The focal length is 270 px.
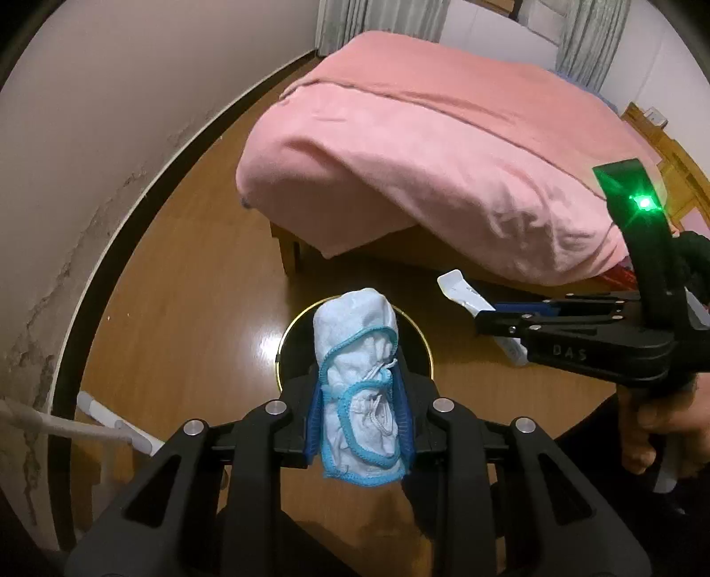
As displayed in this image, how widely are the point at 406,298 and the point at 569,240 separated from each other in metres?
0.466

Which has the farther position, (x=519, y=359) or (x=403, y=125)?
(x=403, y=125)

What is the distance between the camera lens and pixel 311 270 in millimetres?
760

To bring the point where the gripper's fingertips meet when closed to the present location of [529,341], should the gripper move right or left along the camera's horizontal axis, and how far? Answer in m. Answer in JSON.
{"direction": "right", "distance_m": 0.090}

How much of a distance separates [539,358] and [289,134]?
14.99 inches

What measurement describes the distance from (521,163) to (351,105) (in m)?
0.369

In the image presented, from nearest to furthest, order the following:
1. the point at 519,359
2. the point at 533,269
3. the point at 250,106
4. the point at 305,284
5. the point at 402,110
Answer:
the point at 519,359, the point at 533,269, the point at 402,110, the point at 305,284, the point at 250,106

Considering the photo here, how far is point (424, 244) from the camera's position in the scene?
1.774 feet

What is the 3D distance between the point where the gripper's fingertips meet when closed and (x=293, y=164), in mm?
300

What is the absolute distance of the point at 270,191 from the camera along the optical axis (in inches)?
14.12

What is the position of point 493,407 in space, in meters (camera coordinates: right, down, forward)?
(0.376, 0.321, 0.628)

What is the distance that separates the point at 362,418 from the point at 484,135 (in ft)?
2.241

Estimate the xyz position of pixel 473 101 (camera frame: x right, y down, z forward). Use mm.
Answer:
(361, -579, 636)

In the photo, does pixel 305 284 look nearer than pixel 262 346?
No

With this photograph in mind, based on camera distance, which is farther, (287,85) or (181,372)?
(287,85)

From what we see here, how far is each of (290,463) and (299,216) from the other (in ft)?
1.258

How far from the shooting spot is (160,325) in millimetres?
605

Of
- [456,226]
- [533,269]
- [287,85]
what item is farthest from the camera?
[287,85]

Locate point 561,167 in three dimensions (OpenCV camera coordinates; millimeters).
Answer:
(607, -361, 576)

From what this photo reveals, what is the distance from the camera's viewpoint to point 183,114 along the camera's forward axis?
2.473ft

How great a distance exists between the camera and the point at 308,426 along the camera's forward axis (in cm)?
7.4

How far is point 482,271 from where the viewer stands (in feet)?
1.938

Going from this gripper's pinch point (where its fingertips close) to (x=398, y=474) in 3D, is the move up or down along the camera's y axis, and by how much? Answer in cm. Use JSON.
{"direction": "down", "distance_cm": 3.0}

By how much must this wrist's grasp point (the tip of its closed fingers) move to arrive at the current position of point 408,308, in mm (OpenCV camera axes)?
(144, 17, 613)

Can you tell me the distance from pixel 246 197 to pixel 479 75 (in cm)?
127.3

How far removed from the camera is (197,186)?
34.67 inches

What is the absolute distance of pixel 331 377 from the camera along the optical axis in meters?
0.094
